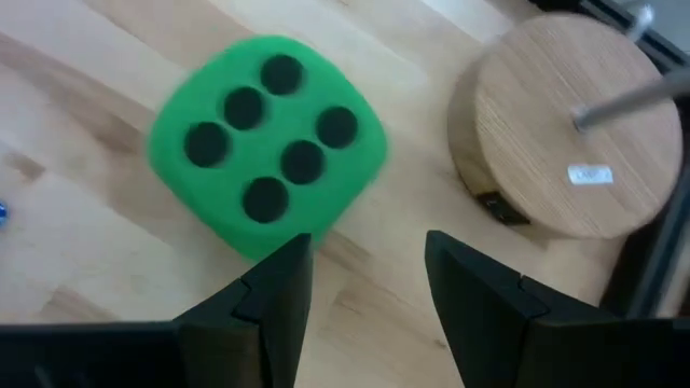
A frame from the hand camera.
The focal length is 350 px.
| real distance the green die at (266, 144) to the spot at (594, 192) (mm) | 190 |
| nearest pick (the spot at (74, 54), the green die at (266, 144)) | green die at (266, 144) |
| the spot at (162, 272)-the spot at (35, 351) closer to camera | spot at (35, 351) |
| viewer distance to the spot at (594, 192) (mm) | 202 |
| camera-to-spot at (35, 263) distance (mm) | 182 |
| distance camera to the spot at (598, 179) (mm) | 203 |
